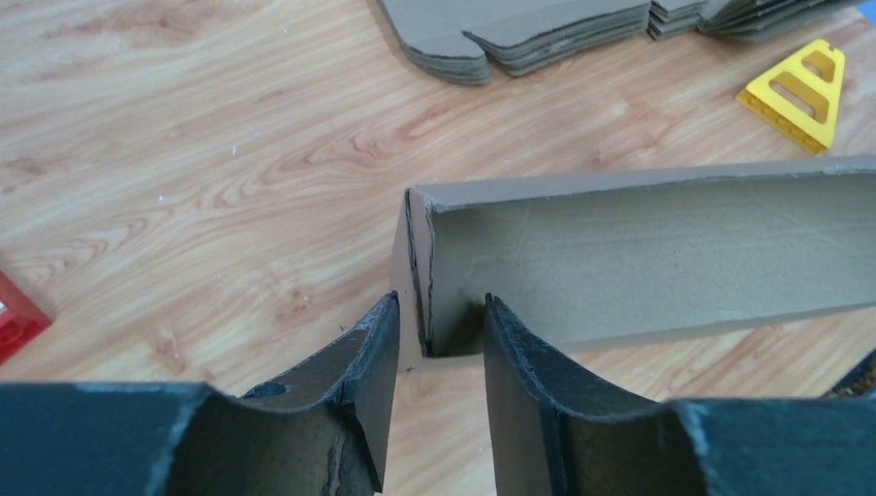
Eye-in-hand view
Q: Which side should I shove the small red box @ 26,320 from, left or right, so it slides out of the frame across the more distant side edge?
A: left
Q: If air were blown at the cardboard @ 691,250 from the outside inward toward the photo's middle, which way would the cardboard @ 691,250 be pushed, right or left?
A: left
